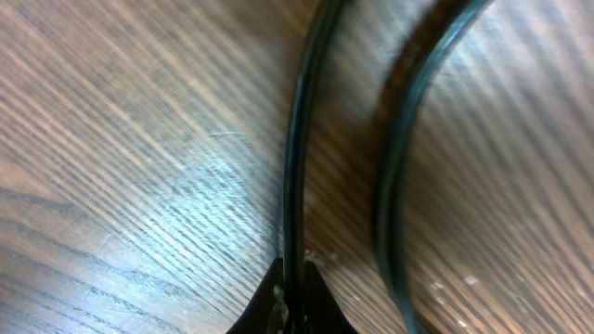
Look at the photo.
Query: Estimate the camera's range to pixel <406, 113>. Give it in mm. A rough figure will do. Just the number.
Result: 80
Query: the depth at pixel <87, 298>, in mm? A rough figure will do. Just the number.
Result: 117
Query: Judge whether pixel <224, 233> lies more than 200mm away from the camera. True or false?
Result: False.
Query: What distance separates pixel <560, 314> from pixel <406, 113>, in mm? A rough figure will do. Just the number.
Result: 89
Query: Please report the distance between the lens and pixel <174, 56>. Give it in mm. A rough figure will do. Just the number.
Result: 80
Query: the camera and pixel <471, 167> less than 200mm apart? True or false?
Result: True.
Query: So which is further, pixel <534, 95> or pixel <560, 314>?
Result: pixel <560, 314>
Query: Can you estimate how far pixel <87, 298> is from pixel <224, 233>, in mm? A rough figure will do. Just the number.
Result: 67
